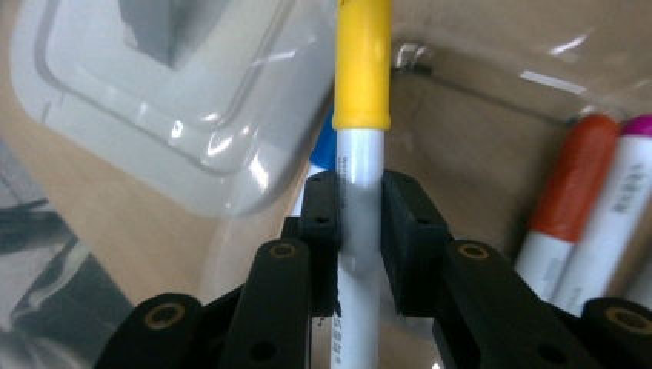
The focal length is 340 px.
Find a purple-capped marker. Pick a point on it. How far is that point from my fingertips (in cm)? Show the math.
Where the fingertips would meet: pixel (351, 203), depth ≈ 11.2 cm
Purple-capped marker: pixel (626, 192), depth ≈ 12.0 cm
Forward = object depth - fingertip depth = 12.0 - 11.2 = 0.8 cm
Right of the fingertips ≈ 10.0 cm
Down from the fingertips ≈ -0.3 cm
Distance = √(forward² + right² + down²) = √(0.8² + 10.0² + (-0.3)²) = 10.0 cm
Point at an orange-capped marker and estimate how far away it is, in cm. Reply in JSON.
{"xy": [574, 185], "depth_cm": 12.3}
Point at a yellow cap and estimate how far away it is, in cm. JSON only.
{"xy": [362, 68], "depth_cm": 9.3}
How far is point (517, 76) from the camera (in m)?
0.140
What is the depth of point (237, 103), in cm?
15.8
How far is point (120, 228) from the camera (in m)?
0.183
